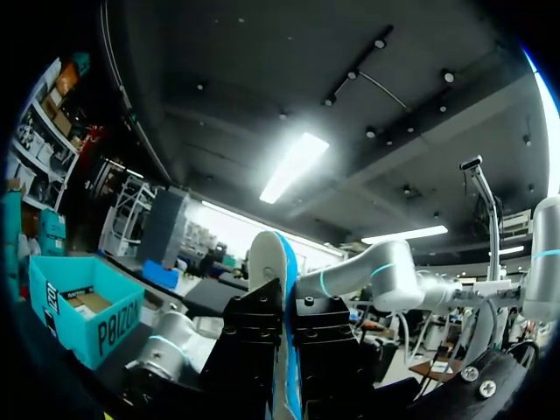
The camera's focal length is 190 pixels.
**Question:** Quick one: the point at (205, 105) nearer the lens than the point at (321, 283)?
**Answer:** no

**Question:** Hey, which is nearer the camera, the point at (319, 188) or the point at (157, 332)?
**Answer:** the point at (157, 332)

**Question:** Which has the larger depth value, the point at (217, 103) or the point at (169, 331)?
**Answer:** the point at (217, 103)

